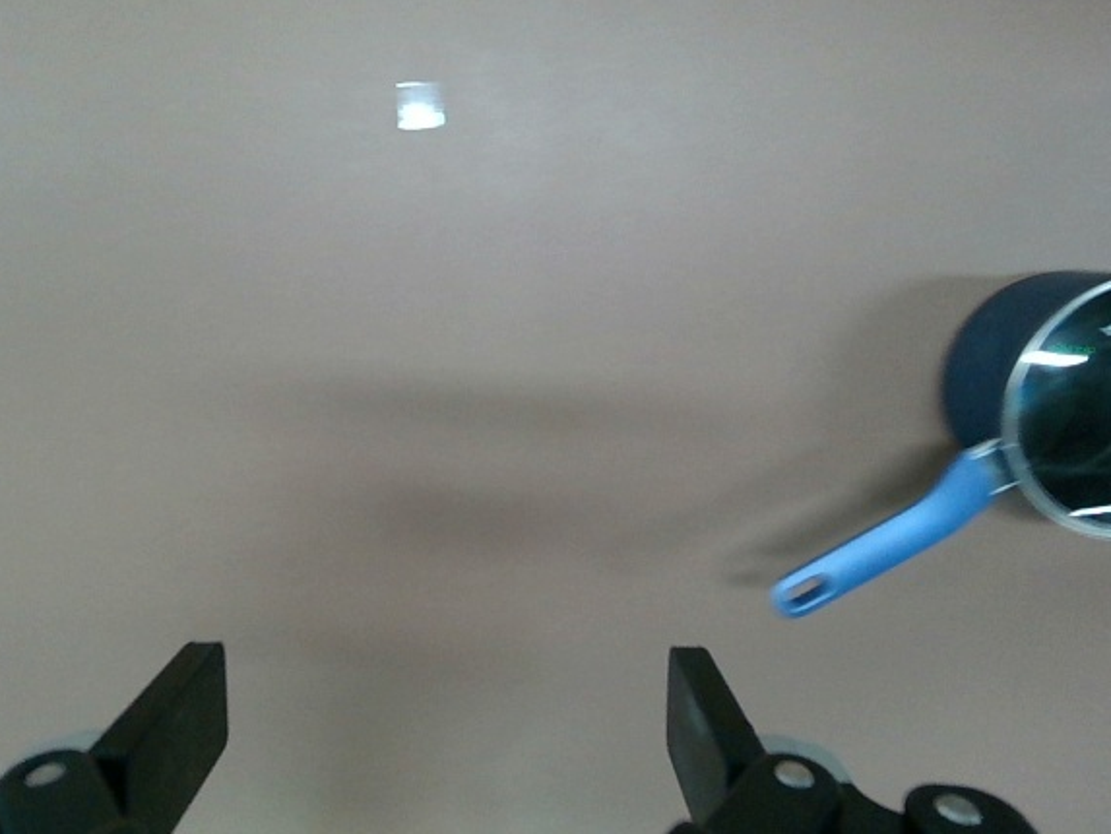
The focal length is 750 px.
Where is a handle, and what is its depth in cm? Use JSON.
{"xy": [970, 483], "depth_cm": 46.6}
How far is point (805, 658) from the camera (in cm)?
59.0
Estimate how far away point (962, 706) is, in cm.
59.4
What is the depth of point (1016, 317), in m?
0.486
